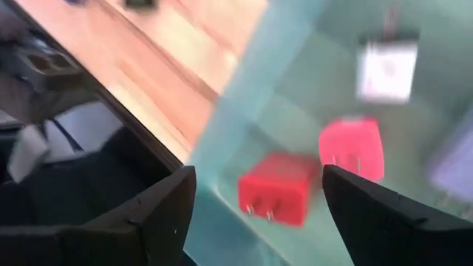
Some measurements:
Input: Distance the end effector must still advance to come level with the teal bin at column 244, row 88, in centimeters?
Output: 11.6 cm
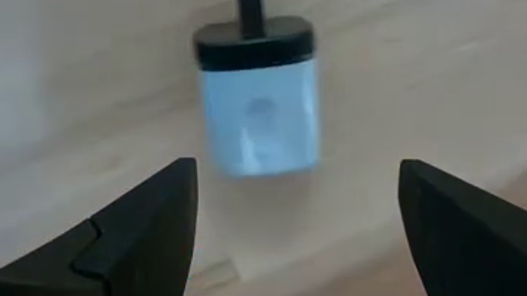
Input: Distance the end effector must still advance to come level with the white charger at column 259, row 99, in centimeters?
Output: 0.9 cm
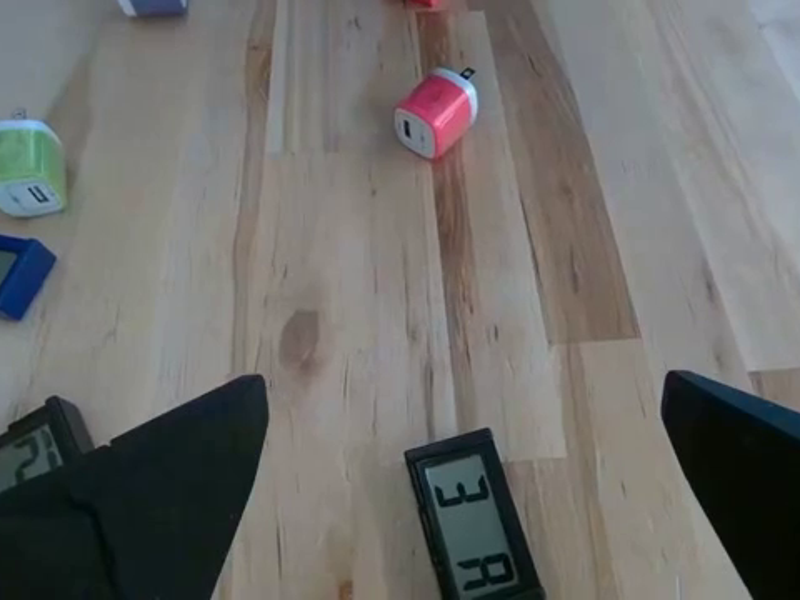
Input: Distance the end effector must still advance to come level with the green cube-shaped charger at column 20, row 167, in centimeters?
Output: 15.2 cm
